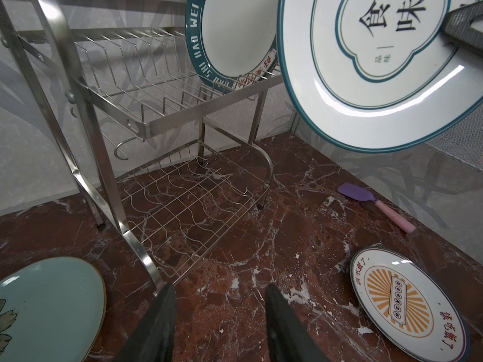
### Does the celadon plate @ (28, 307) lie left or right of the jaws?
left

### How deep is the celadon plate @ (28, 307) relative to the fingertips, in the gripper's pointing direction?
~0.15 m

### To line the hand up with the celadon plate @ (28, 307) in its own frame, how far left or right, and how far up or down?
left 0.31 m, down 0.23 m

